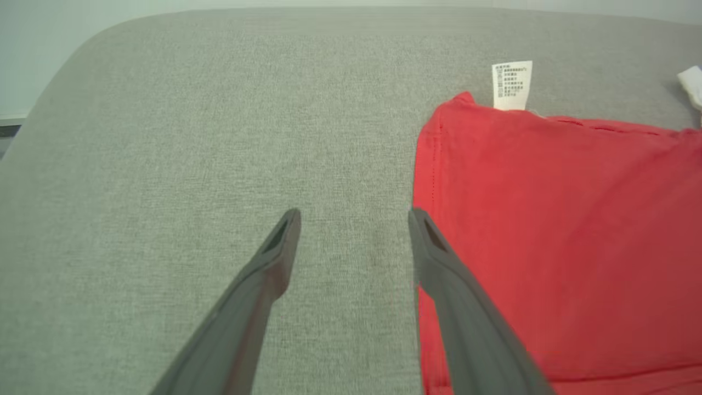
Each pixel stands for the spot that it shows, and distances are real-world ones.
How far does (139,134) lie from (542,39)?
1.185 feet

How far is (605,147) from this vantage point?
18.8 centimetres

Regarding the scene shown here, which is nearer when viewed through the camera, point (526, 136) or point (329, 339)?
point (329, 339)

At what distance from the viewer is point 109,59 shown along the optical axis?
0.241 metres

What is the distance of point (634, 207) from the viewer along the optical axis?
0.168 meters

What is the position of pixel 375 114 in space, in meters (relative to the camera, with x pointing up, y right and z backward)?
(0.070, 0.018, -0.197)

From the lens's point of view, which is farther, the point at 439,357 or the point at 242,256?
the point at 242,256

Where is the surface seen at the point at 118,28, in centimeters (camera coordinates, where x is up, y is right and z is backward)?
(19.1, -24.7, -26.5)

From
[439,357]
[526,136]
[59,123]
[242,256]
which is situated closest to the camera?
[439,357]

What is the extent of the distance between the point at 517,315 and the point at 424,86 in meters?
0.171

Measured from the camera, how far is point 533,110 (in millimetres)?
200

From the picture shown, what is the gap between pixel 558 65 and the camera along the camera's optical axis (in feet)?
0.738

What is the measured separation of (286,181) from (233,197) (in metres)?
0.036

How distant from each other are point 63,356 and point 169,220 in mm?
100

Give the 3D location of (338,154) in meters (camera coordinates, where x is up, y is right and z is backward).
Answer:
(0.038, -0.010, -0.184)

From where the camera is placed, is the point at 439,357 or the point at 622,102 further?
the point at 622,102

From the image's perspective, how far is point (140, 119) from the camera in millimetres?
204

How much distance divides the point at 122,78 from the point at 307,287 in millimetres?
252

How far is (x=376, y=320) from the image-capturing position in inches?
5.90

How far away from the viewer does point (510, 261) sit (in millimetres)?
156

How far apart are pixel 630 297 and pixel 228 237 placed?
241 millimetres

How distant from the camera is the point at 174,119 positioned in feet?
0.661

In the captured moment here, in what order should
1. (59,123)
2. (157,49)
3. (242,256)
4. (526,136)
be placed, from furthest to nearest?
1. (157,49)
2. (59,123)
3. (526,136)
4. (242,256)
